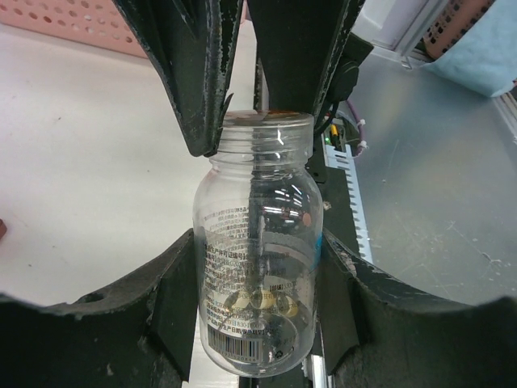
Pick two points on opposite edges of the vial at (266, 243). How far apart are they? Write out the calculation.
Actual span ≈ 4.5 cm
Edges: (195, 242), (320, 245)
Span in pixels = sqrt((320 - 195)^2 + (245 - 242)^2) = 125 px
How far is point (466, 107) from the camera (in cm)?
60.6
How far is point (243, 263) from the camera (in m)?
0.104
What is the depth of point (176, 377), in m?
0.097
